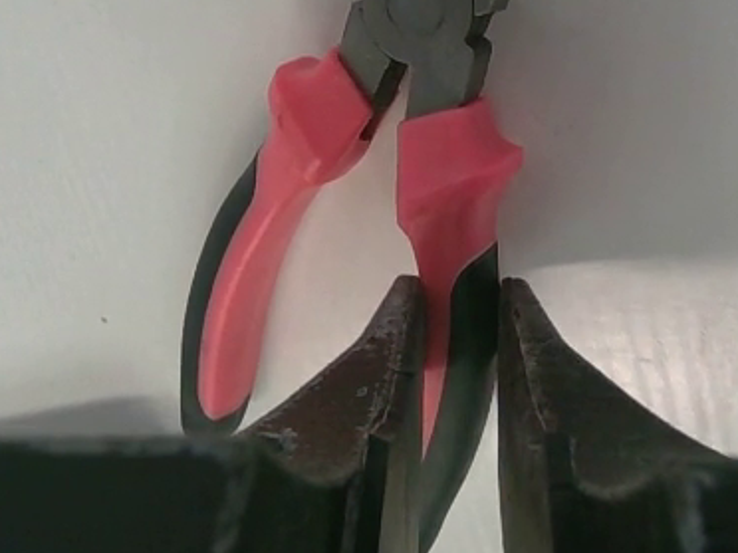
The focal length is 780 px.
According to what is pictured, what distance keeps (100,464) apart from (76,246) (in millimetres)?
180

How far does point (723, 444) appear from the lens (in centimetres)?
15.7

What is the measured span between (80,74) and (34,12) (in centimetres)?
1.7

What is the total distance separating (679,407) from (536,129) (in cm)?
6.6

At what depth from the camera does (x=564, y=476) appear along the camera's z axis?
6.0cm

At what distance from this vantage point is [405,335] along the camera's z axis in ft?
0.367

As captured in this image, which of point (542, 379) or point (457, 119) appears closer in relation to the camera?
point (542, 379)

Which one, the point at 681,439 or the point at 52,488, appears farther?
the point at 681,439

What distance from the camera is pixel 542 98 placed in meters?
0.141

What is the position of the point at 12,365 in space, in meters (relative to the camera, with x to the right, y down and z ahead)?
(-0.099, 0.024, 0.235)

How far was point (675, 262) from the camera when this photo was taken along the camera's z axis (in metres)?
0.145

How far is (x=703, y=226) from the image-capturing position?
0.139m

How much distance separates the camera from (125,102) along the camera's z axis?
0.180 meters

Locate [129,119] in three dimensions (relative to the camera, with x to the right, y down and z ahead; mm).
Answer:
(-54, -36, 182)

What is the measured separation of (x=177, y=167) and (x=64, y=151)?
3.1cm

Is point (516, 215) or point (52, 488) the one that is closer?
point (52, 488)

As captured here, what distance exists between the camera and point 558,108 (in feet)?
0.462

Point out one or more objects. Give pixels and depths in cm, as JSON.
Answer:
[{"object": "red-handled pliers", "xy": [417, 106], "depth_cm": 13.0}]
